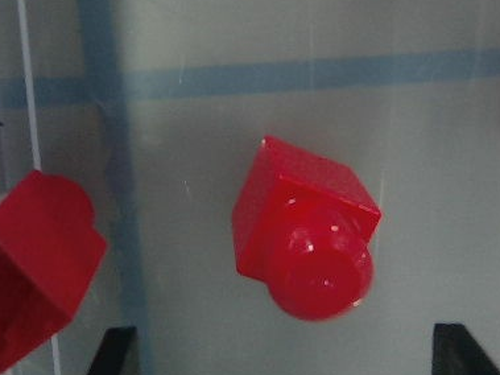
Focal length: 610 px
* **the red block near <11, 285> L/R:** left
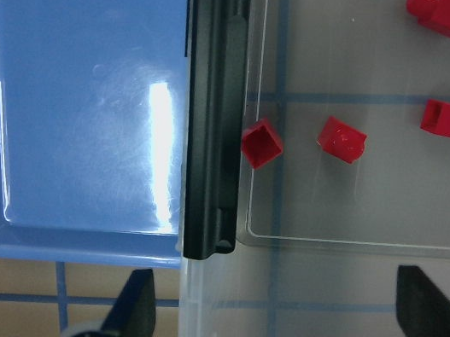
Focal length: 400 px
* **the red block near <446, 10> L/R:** right
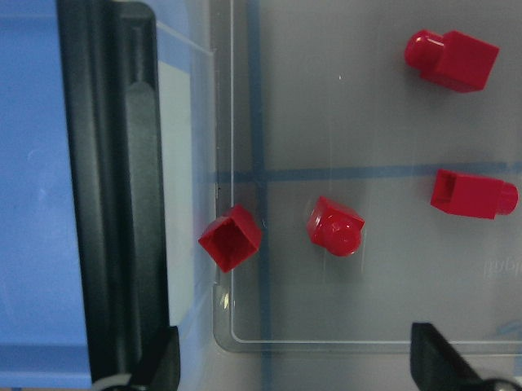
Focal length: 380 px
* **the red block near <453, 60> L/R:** right
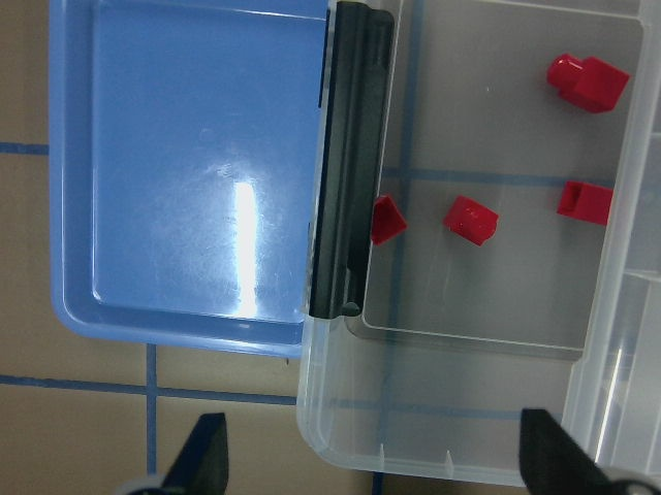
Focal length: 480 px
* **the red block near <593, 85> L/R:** right
